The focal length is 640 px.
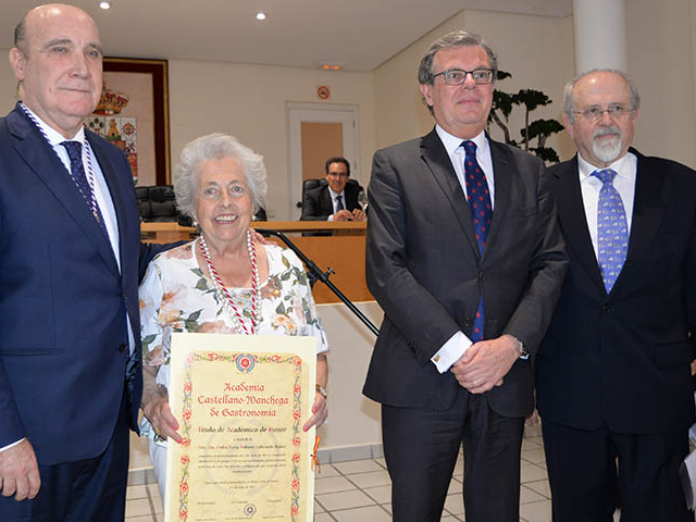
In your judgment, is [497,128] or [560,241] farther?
[497,128]

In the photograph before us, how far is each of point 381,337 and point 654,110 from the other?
202 inches

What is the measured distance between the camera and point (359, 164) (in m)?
9.40

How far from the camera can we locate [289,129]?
29.3 ft

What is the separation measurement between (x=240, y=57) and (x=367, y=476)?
6.30m

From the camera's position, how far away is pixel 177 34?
7361mm

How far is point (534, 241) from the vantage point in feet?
6.16

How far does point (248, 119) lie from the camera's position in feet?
28.7

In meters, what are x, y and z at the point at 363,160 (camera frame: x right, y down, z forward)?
(0.23, -1.48, 9.40)

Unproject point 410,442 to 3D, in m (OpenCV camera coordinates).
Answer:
(0.17, 0.49, 1.76)

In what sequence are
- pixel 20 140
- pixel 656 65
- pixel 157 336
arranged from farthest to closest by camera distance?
pixel 656 65 → pixel 157 336 → pixel 20 140

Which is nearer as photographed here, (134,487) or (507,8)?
(134,487)

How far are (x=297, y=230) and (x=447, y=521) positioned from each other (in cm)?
193

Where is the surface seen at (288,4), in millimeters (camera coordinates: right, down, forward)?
(-619, -2664, 6610)

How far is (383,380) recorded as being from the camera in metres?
1.81

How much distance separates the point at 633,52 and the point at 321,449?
4.76 m

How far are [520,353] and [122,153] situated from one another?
3.93 feet

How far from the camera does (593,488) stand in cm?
197

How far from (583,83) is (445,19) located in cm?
568

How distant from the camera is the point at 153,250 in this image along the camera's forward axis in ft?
5.85

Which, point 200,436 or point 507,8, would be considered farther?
point 507,8

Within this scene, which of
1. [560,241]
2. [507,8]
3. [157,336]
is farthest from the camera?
[507,8]

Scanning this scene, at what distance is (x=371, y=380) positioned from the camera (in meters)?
1.86
